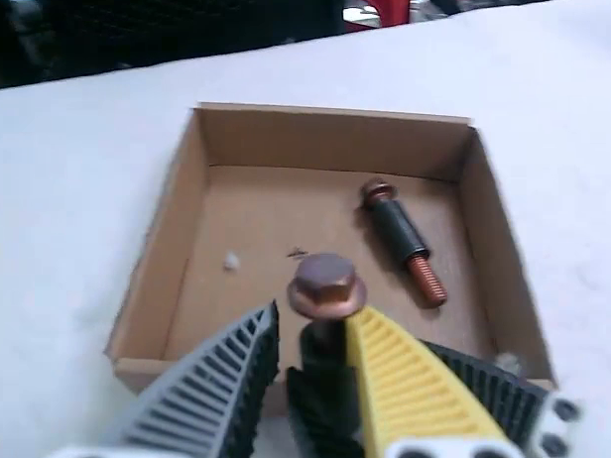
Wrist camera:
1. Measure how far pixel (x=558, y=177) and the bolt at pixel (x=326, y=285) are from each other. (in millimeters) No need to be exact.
265
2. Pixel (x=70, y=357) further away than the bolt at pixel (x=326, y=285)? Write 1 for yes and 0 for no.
1
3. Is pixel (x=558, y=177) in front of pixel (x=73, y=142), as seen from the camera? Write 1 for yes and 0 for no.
1
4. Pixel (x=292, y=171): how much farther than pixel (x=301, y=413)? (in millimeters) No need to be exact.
193
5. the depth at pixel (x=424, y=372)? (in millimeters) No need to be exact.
102
